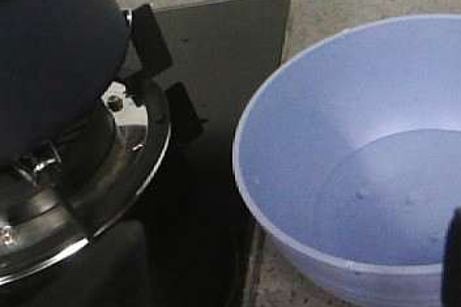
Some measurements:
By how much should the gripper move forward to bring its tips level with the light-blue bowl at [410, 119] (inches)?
Still 8.1 inches.
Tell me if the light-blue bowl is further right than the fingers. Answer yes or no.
yes
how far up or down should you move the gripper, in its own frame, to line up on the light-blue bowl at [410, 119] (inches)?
You'd move 2.4 inches down.
